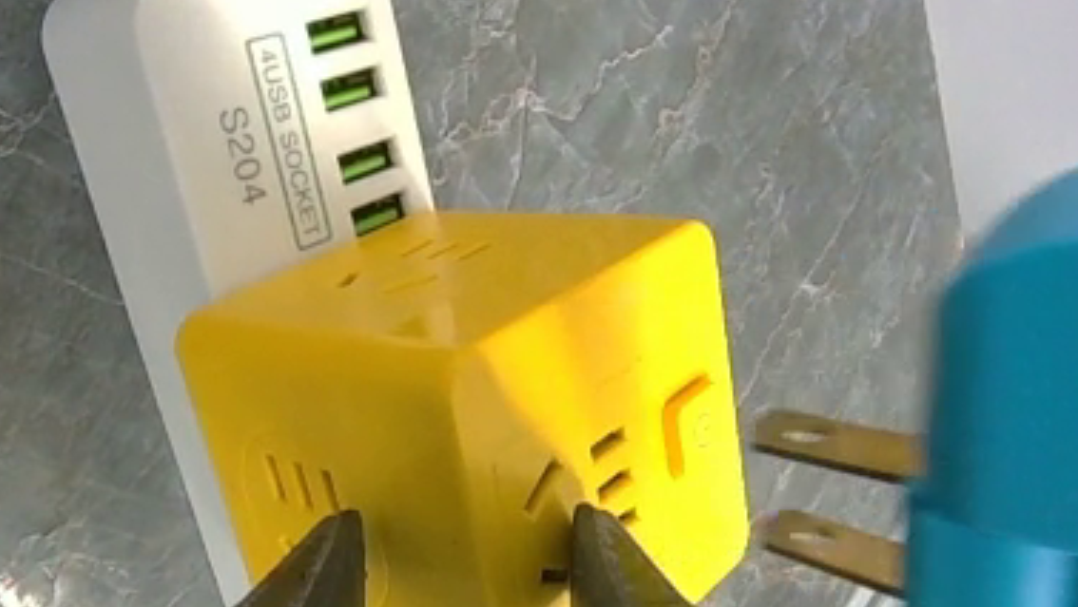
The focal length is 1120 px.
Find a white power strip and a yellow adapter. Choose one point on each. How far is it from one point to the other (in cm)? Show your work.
White power strip: at (221, 132), depth ≈ 17.0 cm
Yellow adapter: at (463, 374), depth ≈ 13.2 cm
Gap in the image plane ≈ 5.3 cm
Depth gap = 17.0 - 13.2 = 3.8 cm
Straight-line distance = sqrt(gap in the image plane^2 + depth gap^2) = sqrt(5.3^2 + 3.8^2) = 6.5 cm
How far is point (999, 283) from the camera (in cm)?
7.7
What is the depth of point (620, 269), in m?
0.150
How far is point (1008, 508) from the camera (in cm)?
8.3
